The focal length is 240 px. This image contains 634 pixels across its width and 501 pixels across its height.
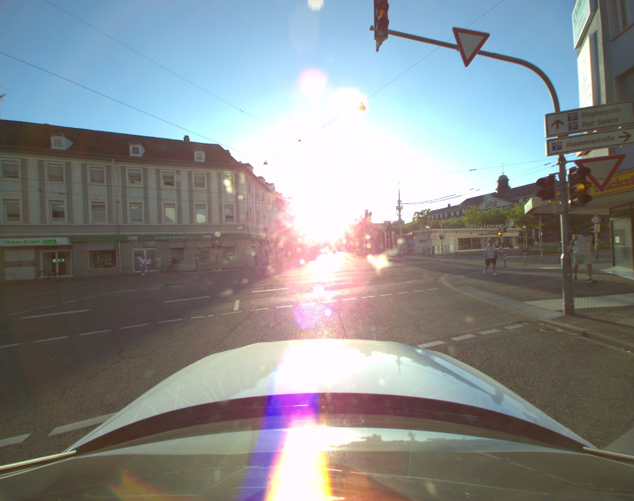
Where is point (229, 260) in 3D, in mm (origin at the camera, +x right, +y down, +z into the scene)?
(-10251, 1310, 26537)

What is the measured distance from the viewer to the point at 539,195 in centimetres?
550

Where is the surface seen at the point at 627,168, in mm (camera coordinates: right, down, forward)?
(9855, -2562, 7629)

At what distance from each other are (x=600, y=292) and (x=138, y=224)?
102ft

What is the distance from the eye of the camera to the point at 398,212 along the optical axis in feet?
114

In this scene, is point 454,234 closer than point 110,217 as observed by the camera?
No

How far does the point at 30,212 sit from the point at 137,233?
7.94m

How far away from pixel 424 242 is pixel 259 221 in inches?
1034

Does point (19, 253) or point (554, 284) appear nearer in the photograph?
point (554, 284)

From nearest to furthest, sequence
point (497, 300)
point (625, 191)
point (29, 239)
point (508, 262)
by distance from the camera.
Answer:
point (497, 300)
point (625, 191)
point (508, 262)
point (29, 239)

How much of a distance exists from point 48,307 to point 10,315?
2.93 feet

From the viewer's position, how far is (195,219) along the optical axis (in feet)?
83.5

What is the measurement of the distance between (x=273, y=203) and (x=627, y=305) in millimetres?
39386

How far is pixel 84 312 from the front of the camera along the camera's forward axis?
23.6 feet

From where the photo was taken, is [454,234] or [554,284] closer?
[554,284]

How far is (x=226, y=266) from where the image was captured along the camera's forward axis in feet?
86.6

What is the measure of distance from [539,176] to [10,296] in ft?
68.6

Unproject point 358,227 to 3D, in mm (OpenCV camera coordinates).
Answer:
(8032, -4526, 50689)

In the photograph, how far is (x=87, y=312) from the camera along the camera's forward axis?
722 cm

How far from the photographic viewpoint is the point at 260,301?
297 inches

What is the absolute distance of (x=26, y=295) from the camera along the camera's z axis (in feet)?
37.6

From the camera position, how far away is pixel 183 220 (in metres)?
24.9

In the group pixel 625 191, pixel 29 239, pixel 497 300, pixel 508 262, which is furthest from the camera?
pixel 29 239
